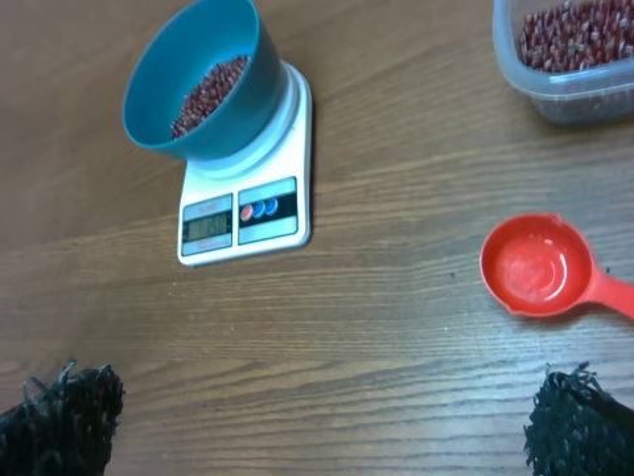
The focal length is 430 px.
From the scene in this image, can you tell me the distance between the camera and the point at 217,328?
407 millimetres

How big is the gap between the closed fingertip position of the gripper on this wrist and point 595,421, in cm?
5.1

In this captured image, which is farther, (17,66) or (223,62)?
(17,66)

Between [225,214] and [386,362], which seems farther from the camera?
[225,214]

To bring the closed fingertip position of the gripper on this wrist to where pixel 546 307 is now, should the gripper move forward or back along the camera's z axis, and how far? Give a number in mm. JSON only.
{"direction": "forward", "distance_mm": 167}

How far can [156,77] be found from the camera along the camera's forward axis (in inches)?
17.93

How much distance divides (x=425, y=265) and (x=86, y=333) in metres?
0.401

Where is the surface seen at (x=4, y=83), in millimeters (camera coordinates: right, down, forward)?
(-633, -313, 882)

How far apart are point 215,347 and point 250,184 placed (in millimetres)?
157

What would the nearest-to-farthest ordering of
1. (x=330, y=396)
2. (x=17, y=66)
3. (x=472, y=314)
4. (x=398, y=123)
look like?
(x=472, y=314), (x=330, y=396), (x=398, y=123), (x=17, y=66)

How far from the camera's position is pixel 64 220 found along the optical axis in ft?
2.029

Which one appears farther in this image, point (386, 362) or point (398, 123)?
point (398, 123)

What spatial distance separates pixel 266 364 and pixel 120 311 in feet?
0.704

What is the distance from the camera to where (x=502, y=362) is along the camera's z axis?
0.276 m

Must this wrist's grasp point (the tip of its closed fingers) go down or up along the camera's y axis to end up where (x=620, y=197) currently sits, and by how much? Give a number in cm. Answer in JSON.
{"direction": "up", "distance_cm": 6.1}

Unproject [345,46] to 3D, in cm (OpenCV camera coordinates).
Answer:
(3.1, -20.3, 45.4)

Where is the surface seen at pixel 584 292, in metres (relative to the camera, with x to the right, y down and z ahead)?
(0.157, 0.032, 0.244)

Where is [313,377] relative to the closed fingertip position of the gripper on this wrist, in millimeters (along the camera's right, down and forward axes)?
(-5, 76, 245)

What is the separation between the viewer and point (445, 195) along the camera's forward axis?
33.7 cm

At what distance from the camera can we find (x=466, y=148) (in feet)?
1.118

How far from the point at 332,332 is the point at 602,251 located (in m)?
0.200

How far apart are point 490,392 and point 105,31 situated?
79.9cm

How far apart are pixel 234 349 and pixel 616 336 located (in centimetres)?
29.2

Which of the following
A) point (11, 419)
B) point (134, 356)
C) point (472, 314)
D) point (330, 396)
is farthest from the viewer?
point (134, 356)

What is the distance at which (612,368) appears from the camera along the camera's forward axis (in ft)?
0.803

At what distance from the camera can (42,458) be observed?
0.074 metres

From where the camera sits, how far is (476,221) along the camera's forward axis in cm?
31.7
